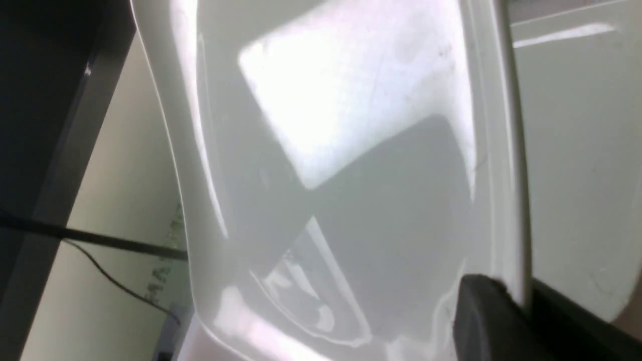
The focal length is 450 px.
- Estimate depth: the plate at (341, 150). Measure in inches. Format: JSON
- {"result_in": 8}
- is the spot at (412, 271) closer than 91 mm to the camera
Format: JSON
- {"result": false}
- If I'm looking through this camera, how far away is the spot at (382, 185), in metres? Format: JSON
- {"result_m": 0.19}
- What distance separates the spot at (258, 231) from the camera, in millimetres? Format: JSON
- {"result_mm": 251}
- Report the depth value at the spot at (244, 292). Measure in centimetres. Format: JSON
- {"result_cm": 25}
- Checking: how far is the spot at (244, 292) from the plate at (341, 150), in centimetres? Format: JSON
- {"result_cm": 11}
